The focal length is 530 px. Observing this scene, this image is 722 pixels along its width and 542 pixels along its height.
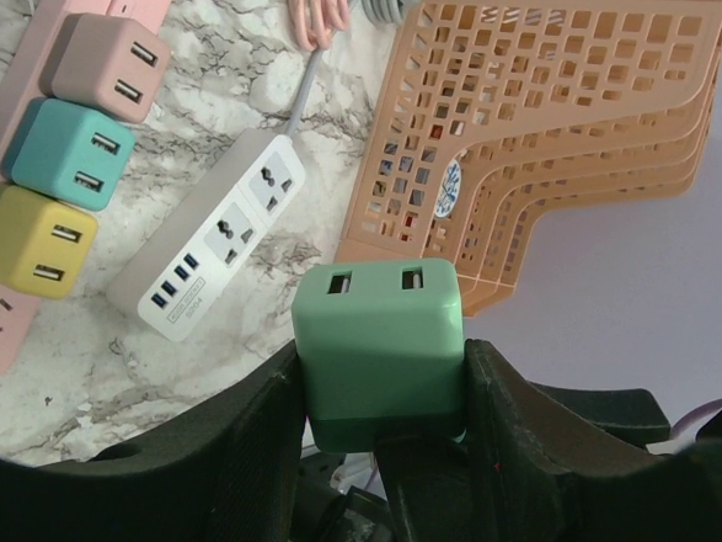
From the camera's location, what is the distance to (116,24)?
237 mm

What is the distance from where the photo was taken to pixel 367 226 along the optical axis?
0.516 m

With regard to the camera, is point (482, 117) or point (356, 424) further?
point (482, 117)

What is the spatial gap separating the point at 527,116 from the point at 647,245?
0.346 m

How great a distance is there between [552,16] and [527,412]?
0.442 m

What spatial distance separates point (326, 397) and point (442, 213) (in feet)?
1.363

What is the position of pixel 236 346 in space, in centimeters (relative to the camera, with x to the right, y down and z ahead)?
(-10.1, 6.2, 45.0)

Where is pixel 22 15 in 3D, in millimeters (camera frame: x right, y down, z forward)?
(-159, -121, 270)

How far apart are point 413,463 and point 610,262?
65.6 centimetres

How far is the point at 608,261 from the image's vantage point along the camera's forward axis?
69.6 centimetres

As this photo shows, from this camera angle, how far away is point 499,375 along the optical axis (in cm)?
10.9

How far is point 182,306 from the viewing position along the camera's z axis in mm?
355

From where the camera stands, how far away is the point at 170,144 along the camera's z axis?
1.154 ft

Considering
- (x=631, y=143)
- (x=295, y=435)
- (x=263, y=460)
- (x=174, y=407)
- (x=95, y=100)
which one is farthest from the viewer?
(x=631, y=143)

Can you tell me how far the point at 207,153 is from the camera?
1.235ft

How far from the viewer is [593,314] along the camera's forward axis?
0.701 meters

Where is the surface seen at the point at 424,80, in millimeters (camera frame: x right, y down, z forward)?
(61, -179, 501)

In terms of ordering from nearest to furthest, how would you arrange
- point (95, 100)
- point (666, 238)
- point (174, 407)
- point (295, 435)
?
point (295, 435), point (95, 100), point (174, 407), point (666, 238)

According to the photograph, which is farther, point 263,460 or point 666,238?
point 666,238

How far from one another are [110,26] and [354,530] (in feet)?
1.382

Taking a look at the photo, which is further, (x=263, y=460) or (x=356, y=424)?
(x=356, y=424)

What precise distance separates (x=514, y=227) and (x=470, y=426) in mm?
671

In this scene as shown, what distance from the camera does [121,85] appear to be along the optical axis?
24.1 centimetres
